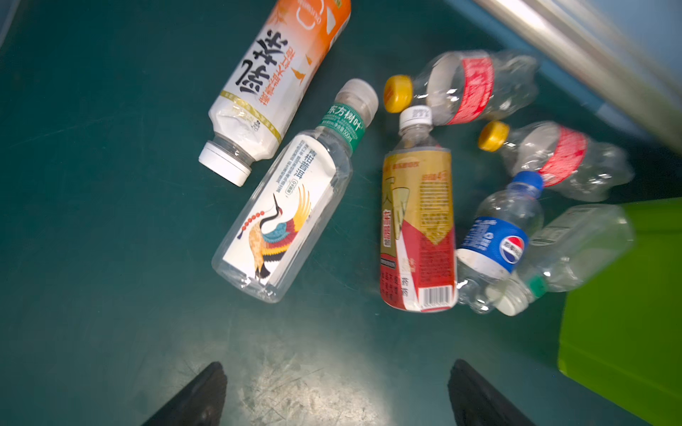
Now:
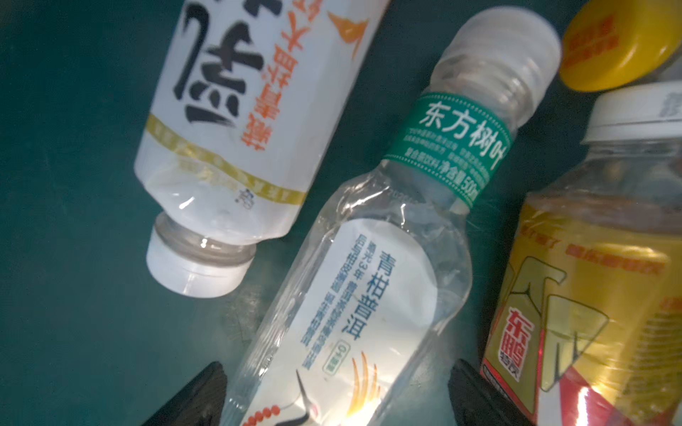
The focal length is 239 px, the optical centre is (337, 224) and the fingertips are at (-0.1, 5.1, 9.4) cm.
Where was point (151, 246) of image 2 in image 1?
[202, 151]
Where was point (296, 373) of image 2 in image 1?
[273, 195]
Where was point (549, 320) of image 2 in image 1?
[393, 202]
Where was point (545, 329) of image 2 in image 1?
[393, 208]
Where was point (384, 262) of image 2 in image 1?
[311, 151]
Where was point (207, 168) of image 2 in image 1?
[243, 111]
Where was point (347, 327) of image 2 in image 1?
[296, 173]
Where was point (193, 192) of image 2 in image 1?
[234, 120]
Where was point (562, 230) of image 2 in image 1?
[391, 160]
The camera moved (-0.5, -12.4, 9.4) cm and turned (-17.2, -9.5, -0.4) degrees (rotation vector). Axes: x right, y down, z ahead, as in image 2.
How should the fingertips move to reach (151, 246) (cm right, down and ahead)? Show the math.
Match in image 1: (202, 151)
Lens distortion: small
Corrected for the turn = (202, 151) rotated by (17.2, 9.5, 0.4) degrees = (236, 71)
Disparity in y = 71 - 246 = -175 px
Pixels from centre = 71 - 224 = -153 px
Depth = (focal length * move down - pixels from centre * move ahead) / disparity = (239 * (-12.4) - (-153) * 9.4) / (-175) = (-2963.6 - (-1438.2)) / (-175) = -1525.4 / (-175) = 8.7 cm
Right of the camera = (x - centre x) * depth / focal length = (151 - 337) * 8.7 / 239 = -6.8 cm
Down from the camera = (y - centre y) * depth / focal length = (246 - 224) * 8.7 / 239 = 0.8 cm
From the fingertips = (right, down, depth) - fingertips = (-6.8, 0.8, 8.7) - (-0.1, 5.1, 9.4) = (-6.7, -4.3, -0.7) cm
Would the fingertips close on that exact spot? no
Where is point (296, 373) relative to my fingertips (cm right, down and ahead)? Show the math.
Match in image 1: (273, 195)
Lens distortion: small
Corrected for the turn = (273, 195) rotated by (17.2, 9.5, 0.4) degrees = (311, 119)
Disparity in y = 119 - 373 = -254 px
Pixels from centre = 119 - 224 = -105 px
Depth = (focal length * move down - pixels from centre * move ahead) / disparity = (239 * (-12.4) - (-105) * 9.4) / (-254) = (-2963.6 - (-987)) / (-254) = -1976.6 / (-254) = 7.8 cm
Right of the camera: about -1.3 cm
Down from the camera: about 4.5 cm
From the fingertips = (right, down, depth) - fingertips = (-1.3, 4.5, 7.8) - (-0.1, 5.1, 9.4) = (-1.2, -0.6, -1.6) cm
Would the fingertips close on that exact spot? maybe
